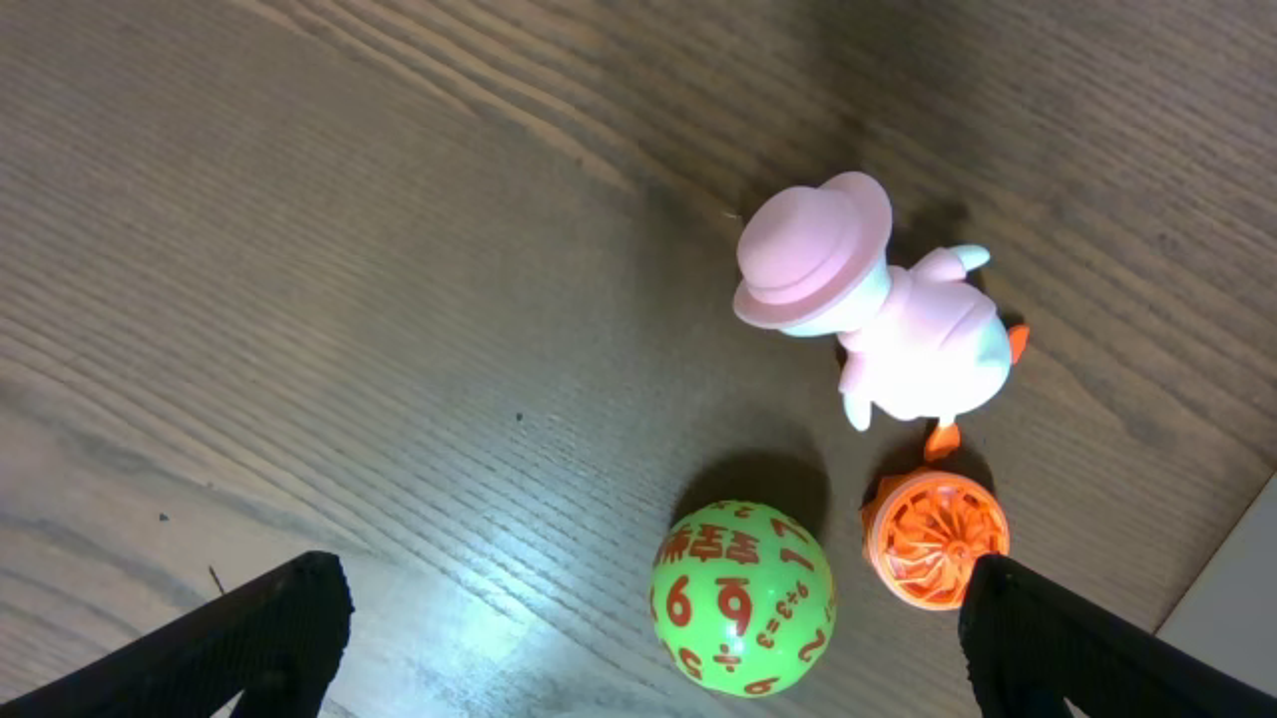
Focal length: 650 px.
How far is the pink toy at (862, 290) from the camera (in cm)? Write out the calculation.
Actual size ≈ 10.4 cm
Edges: (760, 208), (993, 396)
Apparent size = √((993 - 760)² + (396 - 208)²) = 299 px
Depth = focal length · actual size / apparent size = 650 · 10.4 / 299 = 22.6 cm
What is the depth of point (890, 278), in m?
0.232
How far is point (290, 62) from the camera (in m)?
0.271
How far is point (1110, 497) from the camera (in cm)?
26.4
